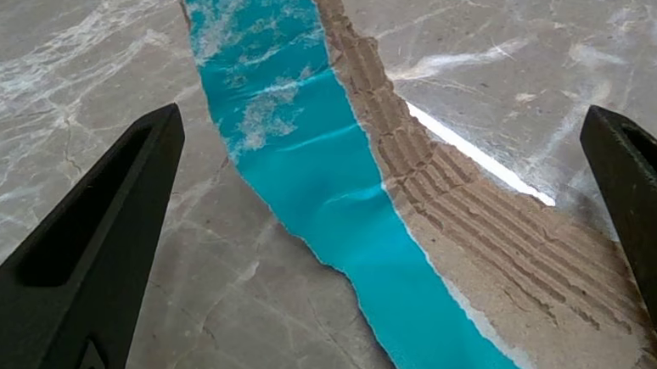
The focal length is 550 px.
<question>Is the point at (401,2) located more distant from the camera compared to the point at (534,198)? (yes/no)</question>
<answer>yes</answer>
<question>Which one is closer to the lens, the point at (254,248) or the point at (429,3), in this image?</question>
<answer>the point at (254,248)</answer>
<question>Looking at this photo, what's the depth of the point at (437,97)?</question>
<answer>150 mm</answer>
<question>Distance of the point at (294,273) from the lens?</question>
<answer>124 mm</answer>
